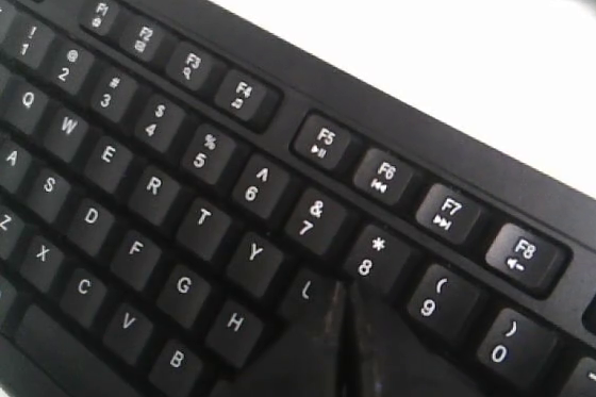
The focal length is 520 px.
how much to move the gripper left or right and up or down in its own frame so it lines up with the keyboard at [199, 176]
Shift 4 cm to the left and 3 cm up.

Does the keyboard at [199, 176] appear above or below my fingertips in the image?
The keyboard at [199, 176] appears above the fingertips in the image.

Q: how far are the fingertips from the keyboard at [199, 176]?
About 7 cm from the keyboard at [199, 176].

